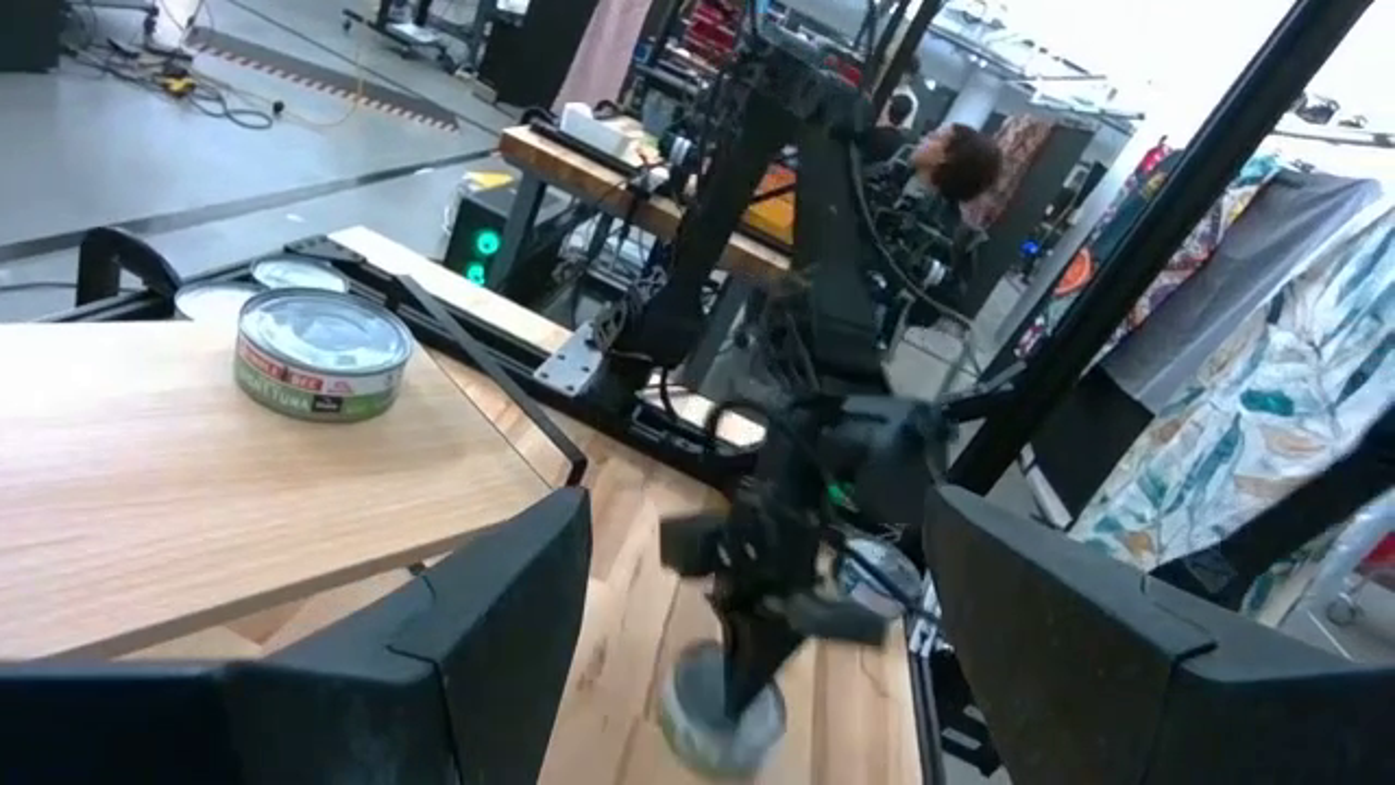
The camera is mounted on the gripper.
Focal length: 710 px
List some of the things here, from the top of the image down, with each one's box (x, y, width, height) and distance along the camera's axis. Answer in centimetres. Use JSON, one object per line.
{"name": "wooden workbench", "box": [499, 126, 290, 155], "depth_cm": 172.1}
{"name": "black computer tower", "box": [442, 159, 125, 148], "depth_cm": 240.9}
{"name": "gray cloth", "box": [1101, 170, 281, 242], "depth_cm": 305.0}
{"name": "patterned fabric sheet", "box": [1072, 201, 323, 410], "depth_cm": 252.9}
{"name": "wooden workbench", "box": [0, 229, 920, 556], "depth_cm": 30.7}
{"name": "wooden workbench", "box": [0, 323, 547, 336], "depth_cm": 28.4}

